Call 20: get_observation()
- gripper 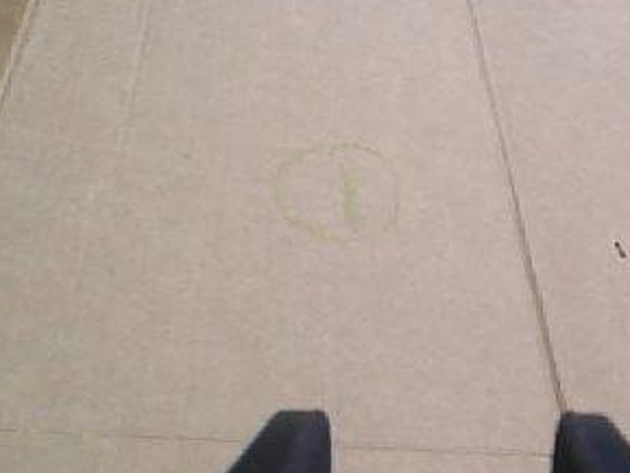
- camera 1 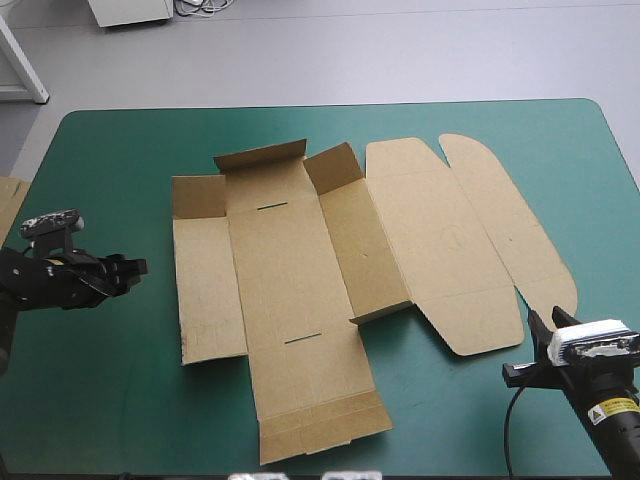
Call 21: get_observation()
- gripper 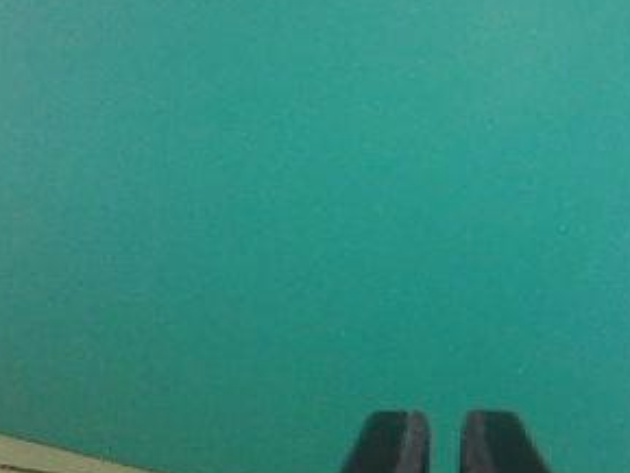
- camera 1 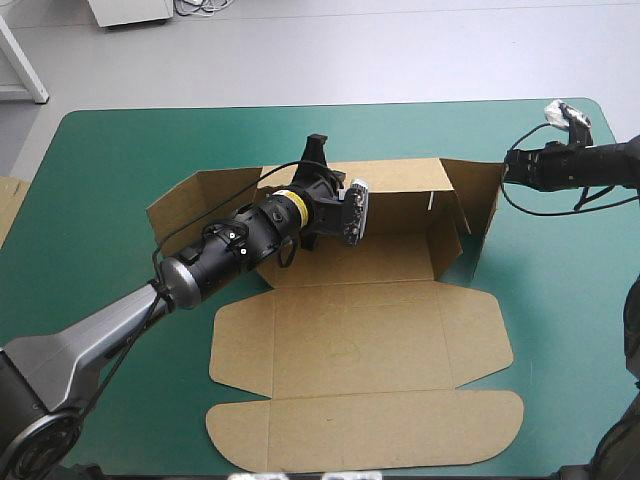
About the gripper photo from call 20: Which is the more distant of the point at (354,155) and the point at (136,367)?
point at (354,155)
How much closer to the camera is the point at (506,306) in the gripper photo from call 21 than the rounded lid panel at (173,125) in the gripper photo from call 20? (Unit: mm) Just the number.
159
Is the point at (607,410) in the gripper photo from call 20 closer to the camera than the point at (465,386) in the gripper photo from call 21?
No.
